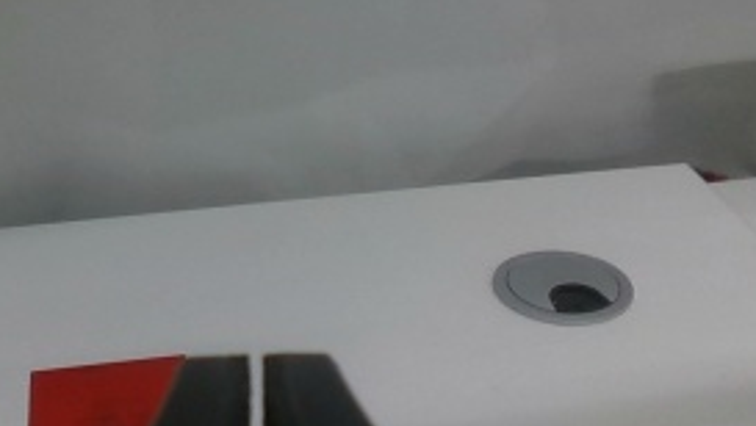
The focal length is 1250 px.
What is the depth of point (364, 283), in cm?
53.6
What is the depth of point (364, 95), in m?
0.623
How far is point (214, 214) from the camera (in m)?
0.595
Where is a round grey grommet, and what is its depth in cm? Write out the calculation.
Position in the image: (563, 289)
Endpoints: (494, 289), (630, 289)
Span in the image = 630 - 494 = 136 px
True span ≈ 5.6 cm
Depth = focal length * true span / span in the image = 1250 * 5.6 / 136 = 51.5 cm
